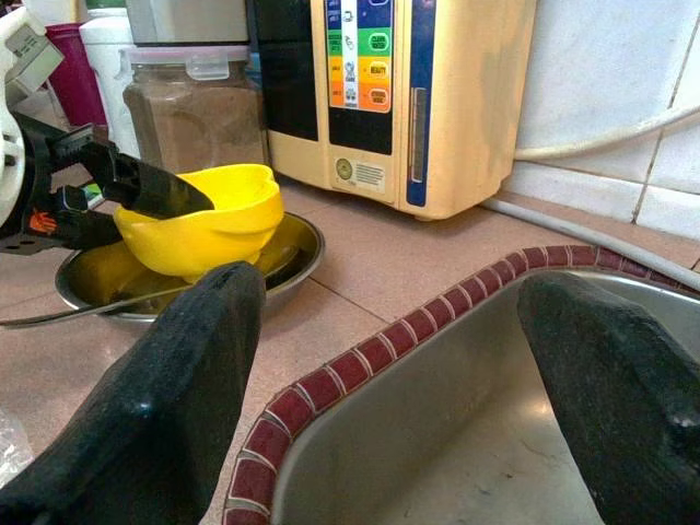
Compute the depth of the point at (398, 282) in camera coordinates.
30.1 cm
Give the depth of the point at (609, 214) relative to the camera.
39.7 cm
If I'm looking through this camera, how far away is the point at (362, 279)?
30.6 cm
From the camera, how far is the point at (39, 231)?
19.9 cm
